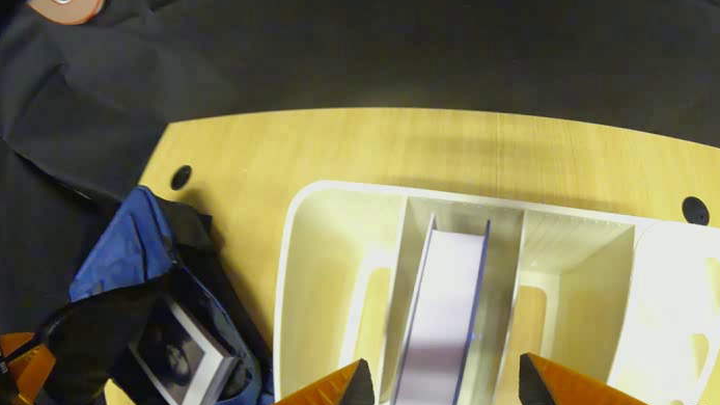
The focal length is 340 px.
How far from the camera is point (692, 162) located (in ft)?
1.041

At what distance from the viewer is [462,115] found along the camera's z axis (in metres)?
0.463

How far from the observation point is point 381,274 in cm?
39.7

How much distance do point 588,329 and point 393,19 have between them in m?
0.379

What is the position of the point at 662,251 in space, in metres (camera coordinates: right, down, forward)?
(0.205, 0.036, 0.157)

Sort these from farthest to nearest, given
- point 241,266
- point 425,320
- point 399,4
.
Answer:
point 241,266, point 399,4, point 425,320

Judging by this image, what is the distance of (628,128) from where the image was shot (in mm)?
368

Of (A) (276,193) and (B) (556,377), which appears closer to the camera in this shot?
(B) (556,377)

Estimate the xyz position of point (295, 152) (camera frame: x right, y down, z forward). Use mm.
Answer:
(-106, -91, 525)

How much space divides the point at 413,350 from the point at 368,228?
0.185m

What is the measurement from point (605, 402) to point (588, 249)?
7.80 inches

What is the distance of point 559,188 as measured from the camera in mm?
374

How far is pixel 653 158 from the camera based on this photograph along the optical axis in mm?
344

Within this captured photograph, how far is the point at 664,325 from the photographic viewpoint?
0.145 metres

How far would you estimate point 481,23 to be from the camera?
263mm

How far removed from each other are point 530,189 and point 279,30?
37.9cm

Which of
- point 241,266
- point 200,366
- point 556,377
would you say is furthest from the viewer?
point 241,266

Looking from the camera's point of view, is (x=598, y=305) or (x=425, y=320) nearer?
(x=425, y=320)

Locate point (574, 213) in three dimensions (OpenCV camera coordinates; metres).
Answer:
(0.140, 0.006, 0.187)

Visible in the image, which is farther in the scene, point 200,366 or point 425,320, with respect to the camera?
point 200,366

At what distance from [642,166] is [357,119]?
1.449ft

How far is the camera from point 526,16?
0.234m

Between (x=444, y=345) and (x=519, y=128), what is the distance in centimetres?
39.3
